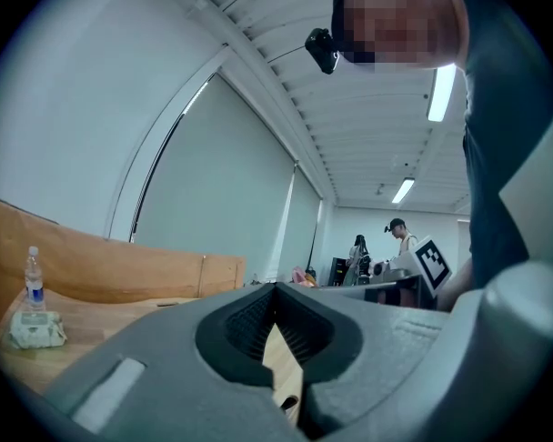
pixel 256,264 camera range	5.3 feet
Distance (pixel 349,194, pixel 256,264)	11.0 feet
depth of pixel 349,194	11.9 feet
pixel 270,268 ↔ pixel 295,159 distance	5.9 feet
